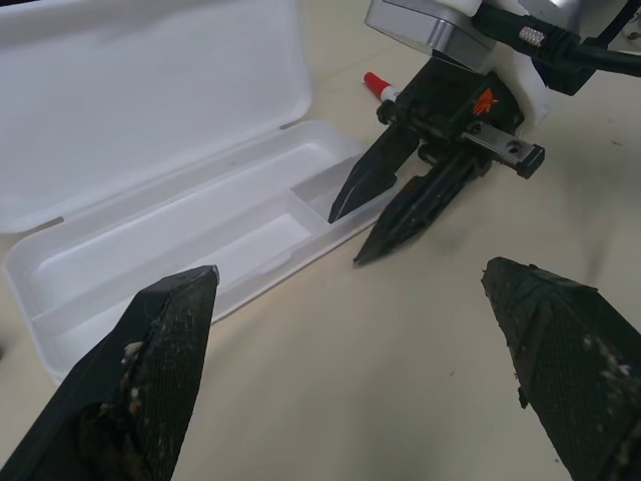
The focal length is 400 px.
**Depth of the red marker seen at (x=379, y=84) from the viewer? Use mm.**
363 mm

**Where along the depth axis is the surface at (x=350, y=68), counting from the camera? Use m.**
0.421 m

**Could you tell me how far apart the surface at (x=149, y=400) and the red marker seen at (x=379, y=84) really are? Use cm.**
35.5 cm

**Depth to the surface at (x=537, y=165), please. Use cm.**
18.7 cm

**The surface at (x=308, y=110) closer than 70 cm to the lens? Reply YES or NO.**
YES

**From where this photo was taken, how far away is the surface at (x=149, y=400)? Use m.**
0.063 m

